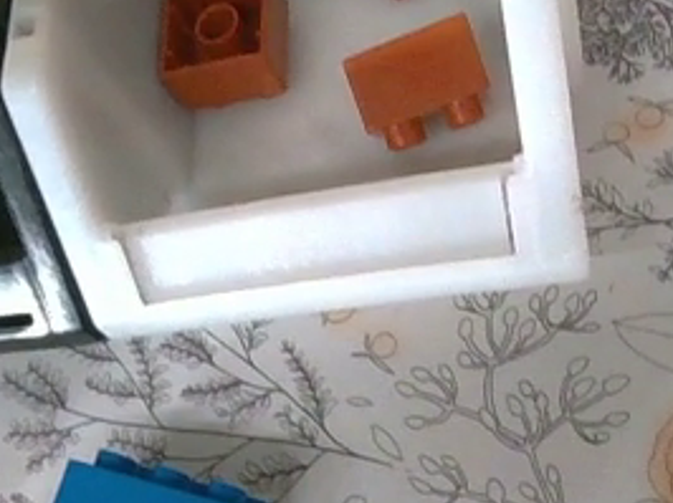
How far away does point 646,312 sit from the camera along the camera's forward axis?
23.8 cm

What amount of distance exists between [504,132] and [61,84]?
115mm

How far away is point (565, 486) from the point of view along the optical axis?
0.743 feet

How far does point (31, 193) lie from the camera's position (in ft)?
0.763

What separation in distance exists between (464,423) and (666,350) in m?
0.050

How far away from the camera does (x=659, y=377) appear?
0.230 m

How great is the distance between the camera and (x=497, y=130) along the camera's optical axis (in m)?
0.268

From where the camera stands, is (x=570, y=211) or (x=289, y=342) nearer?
(x=570, y=211)

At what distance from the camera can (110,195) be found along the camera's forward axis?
241 mm

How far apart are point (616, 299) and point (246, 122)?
11.8 cm

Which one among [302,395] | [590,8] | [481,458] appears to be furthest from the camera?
[590,8]

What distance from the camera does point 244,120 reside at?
0.966 feet

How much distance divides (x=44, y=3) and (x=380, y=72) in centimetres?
8.0

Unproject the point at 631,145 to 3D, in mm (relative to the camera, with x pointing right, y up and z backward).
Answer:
(75, 27, -257)

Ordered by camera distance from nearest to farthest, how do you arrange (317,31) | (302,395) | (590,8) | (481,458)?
(481,458) < (302,395) < (590,8) < (317,31)

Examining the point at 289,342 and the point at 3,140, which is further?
the point at 289,342

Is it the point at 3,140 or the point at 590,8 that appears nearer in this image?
the point at 3,140

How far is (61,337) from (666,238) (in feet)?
0.502

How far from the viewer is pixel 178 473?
9.03 inches

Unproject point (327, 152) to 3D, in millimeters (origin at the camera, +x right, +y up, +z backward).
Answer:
(-3, 27, -281)

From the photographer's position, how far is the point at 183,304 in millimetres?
237

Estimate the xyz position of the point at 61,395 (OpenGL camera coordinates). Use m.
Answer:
(-0.079, -0.042, -0.279)
